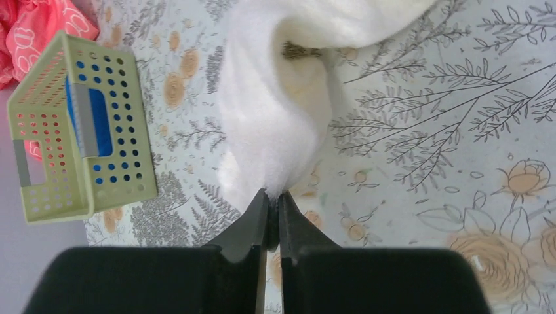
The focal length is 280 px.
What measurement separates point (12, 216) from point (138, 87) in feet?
1.25

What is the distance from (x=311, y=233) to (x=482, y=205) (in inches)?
5.09

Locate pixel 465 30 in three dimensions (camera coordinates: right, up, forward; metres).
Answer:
(0.106, 0.073, 0.158)

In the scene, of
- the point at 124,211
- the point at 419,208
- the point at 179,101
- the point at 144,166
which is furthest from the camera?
the point at 124,211

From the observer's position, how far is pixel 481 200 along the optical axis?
161 mm

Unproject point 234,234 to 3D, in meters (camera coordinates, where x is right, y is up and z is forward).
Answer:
(-0.014, -0.023, 0.088)

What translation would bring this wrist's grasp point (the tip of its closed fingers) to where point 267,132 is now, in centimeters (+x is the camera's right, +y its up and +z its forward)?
(-0.4, 3.4, 0.2)

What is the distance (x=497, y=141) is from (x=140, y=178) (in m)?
0.35

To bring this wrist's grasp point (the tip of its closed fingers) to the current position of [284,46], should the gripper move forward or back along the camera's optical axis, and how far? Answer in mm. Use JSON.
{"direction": "forward", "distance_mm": 20}

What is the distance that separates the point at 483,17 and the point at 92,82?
36.3 cm

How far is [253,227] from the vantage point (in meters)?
0.09

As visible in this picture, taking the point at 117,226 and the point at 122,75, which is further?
the point at 117,226

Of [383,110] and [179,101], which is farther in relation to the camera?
[179,101]

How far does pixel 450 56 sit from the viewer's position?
0.16 m

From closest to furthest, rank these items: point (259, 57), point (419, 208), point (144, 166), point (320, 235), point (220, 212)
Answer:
point (320, 235) → point (259, 57) → point (419, 208) → point (220, 212) → point (144, 166)

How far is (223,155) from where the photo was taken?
0.923 ft

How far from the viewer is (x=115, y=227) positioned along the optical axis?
0.45 m

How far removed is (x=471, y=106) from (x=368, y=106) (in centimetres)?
6.0

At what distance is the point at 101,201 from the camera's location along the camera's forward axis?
305 mm

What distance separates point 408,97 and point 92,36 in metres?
0.46

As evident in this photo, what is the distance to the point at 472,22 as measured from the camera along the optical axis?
15.6cm

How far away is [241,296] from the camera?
0.175ft

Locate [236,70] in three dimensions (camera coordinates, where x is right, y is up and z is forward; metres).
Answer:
(-0.025, 0.052, 0.164)

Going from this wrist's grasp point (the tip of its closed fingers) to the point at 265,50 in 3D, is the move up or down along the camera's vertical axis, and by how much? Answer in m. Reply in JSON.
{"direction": "up", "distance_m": 0.080}

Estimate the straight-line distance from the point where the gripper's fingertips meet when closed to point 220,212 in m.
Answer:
0.16

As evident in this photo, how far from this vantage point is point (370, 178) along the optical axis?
19.8 cm
